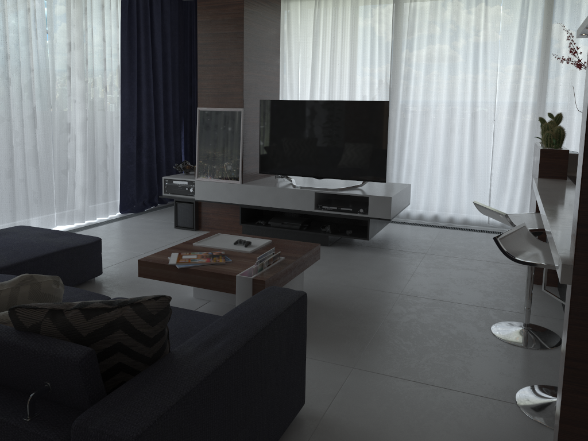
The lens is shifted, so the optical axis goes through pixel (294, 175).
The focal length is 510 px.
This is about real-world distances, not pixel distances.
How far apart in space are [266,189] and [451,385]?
8.81ft

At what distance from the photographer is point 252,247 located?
10.3 feet

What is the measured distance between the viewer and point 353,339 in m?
2.67

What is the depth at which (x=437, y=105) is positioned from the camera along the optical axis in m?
5.41

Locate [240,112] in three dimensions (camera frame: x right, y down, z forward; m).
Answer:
(-0.49, -0.58, 4.69)

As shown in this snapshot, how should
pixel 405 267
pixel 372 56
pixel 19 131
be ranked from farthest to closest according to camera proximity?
1. pixel 372 56
2. pixel 19 131
3. pixel 405 267

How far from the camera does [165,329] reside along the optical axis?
1374 millimetres

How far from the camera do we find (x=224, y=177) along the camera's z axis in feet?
15.7

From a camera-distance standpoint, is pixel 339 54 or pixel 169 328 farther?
pixel 339 54

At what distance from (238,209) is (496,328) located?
2661 millimetres

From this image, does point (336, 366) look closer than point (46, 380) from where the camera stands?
No

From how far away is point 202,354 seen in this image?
1.42m

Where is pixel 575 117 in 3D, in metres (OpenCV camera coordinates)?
(2.76, -0.57, 4.96)

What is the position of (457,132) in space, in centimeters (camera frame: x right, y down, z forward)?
(174, -46, 541)

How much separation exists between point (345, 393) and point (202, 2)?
378cm

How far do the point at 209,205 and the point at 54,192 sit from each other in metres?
1.47

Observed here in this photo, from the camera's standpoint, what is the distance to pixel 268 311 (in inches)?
68.1

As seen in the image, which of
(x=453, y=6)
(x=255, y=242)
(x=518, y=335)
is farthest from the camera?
(x=453, y=6)

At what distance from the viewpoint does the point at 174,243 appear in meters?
4.52

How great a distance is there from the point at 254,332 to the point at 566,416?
0.97 m

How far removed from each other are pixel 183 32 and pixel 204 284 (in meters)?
4.60

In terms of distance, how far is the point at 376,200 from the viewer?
4224 mm

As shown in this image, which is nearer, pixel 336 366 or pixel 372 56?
pixel 336 366
